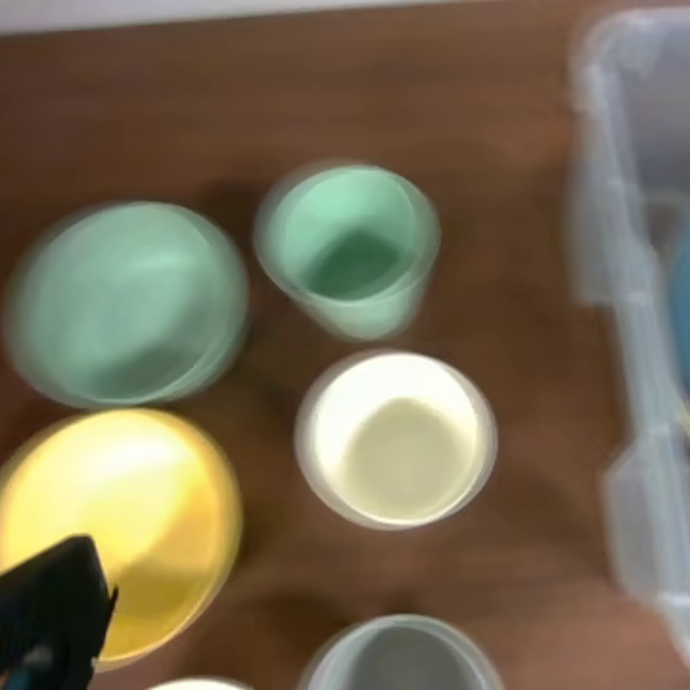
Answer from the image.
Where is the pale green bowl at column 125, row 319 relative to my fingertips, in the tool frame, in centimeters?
Left by 18.0 cm, down by 8.5 cm, forward by 28.9 cm.
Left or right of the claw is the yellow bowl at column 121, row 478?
Left.
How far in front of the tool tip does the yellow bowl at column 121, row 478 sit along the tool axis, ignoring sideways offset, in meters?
0.211 m.
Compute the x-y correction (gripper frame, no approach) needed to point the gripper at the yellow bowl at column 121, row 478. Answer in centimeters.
Left by 16.3 cm, down by 14.9 cm.
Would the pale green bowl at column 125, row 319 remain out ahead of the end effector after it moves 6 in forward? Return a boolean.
True
